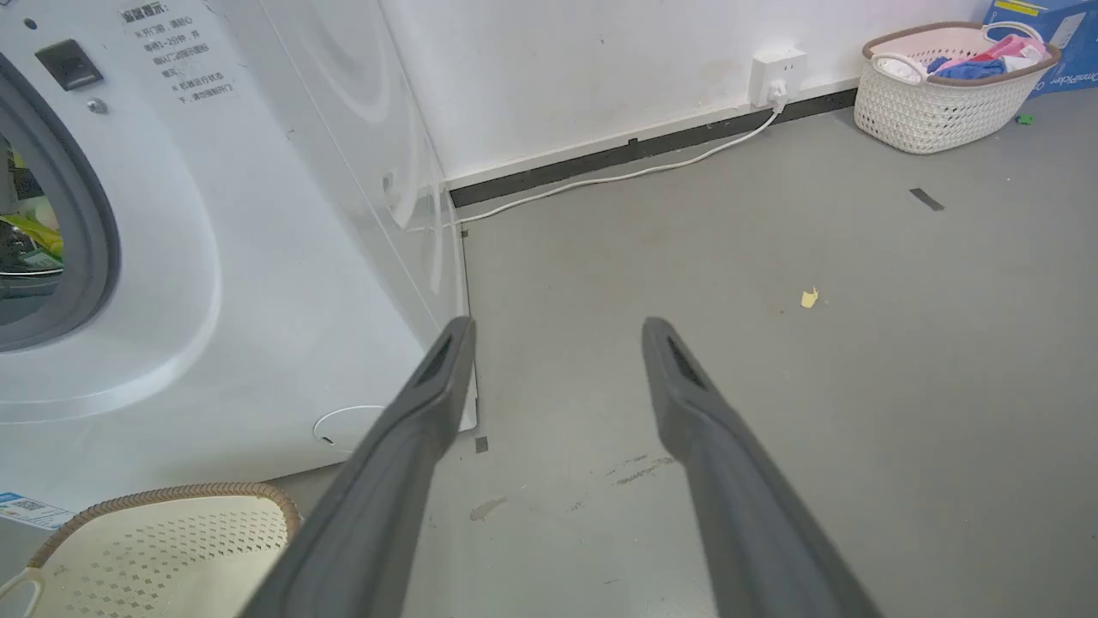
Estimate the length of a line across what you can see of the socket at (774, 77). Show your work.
Actual span ≈ 10.5 cm
Endpoints: (751, 77), (803, 77)
Span in the image = 803 - 751 = 52 px
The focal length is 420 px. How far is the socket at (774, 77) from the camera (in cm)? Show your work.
Depth = focal length · actual span / span in the image = 420 · 10.5 / 52 = 84.8 cm
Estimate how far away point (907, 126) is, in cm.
73.9
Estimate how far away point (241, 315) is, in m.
0.323
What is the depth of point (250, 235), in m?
0.278
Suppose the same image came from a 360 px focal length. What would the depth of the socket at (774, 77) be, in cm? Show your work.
Depth = focal length · actual span / span in the image = 360 · 10.5 / 52 = 72.7 cm
